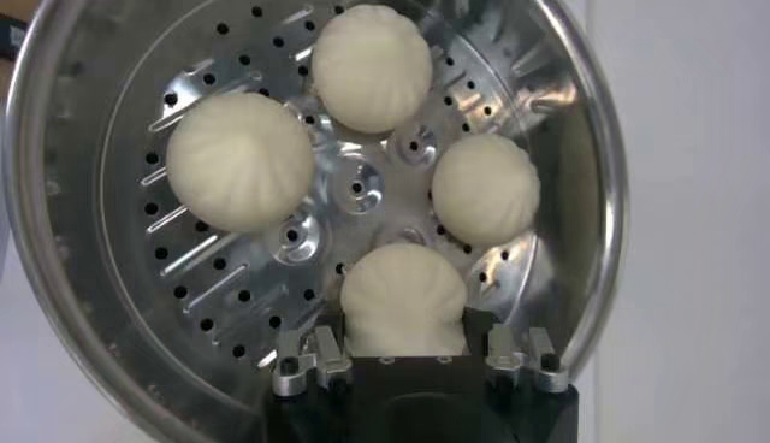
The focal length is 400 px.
Camera distance of the others at pixel <240, 160>? Answer: The estimated depth of the others at pixel <240, 160> from the camera is 18.7 cm.
Planning a pinch grasp on the others at pixel <240, 160>: how wide is it? Answer: The others at pixel <240, 160> measures 6.8 cm across.
